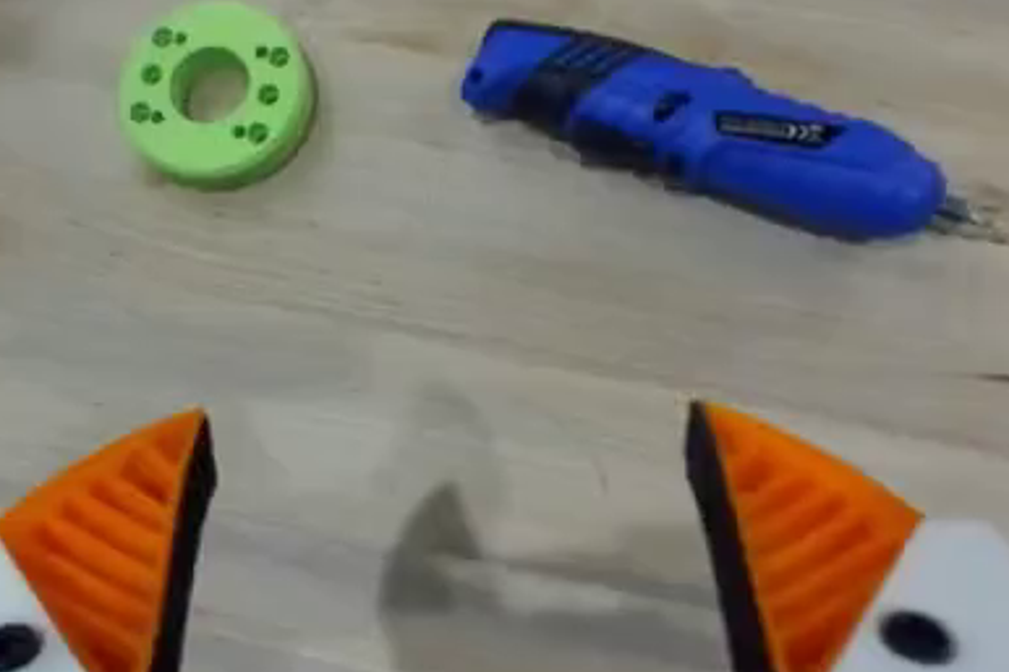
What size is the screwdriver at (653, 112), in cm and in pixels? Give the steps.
True size ≈ 22.7 cm
Edge pixels: (476, 57), (972, 212)
Apparent size = √((972 - 476)² + (212 - 57)²) = 520 px
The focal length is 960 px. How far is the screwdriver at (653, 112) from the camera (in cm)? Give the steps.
Distance from the camera = focal length · true size / apparent size = 960 · 22.7 / 520 = 41.9 cm
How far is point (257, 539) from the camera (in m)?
0.42
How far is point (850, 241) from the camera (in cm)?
41.5
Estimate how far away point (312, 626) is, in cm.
41.5
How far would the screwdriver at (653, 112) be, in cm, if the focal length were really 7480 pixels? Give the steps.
Distance from the camera = focal length · true size / apparent size = 7480 · 22.7 / 520 = 326.5 cm
